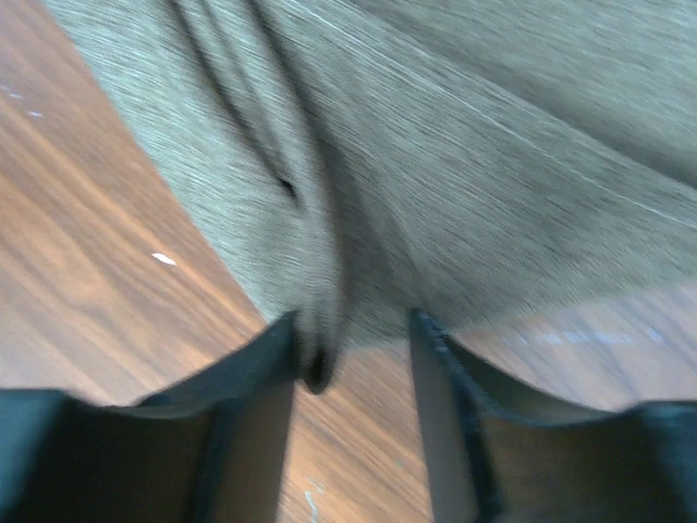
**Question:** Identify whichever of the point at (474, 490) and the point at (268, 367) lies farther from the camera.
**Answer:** the point at (268, 367)

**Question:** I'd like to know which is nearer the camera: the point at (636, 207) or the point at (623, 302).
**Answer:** the point at (636, 207)

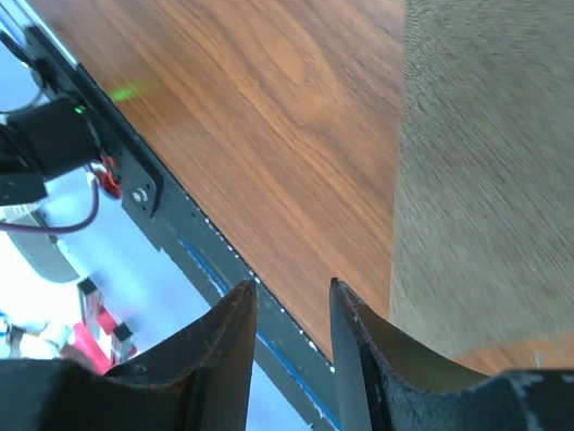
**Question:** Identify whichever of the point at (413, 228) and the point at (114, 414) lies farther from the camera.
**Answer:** the point at (413, 228)

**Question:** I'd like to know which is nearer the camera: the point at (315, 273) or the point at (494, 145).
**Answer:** the point at (494, 145)

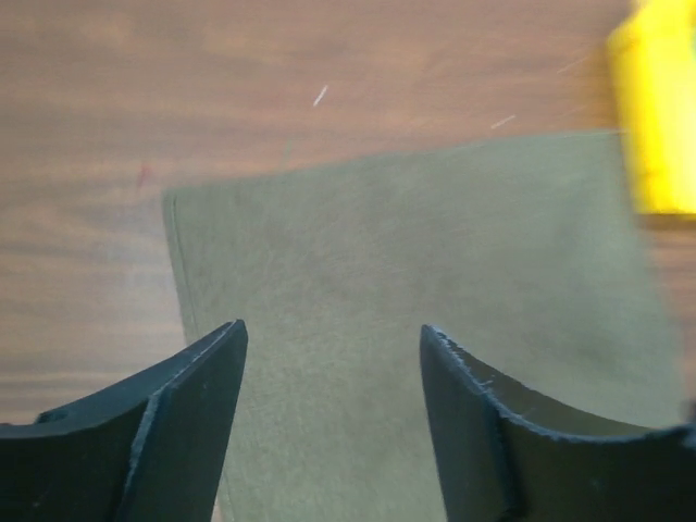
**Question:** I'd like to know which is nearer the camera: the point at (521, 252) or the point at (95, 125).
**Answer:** the point at (95, 125)

